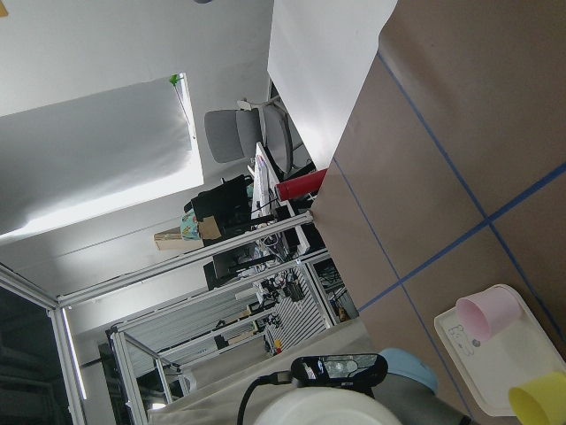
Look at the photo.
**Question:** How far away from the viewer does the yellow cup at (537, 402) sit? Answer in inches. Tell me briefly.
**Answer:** The yellow cup at (537, 402) is at a depth of 25.1 in.

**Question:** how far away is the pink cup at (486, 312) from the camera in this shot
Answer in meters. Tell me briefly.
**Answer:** The pink cup at (486, 312) sits 0.648 m from the camera.

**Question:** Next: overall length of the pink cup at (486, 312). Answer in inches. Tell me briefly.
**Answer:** The real-world length of the pink cup at (486, 312) comes to approximately 3.9 in.

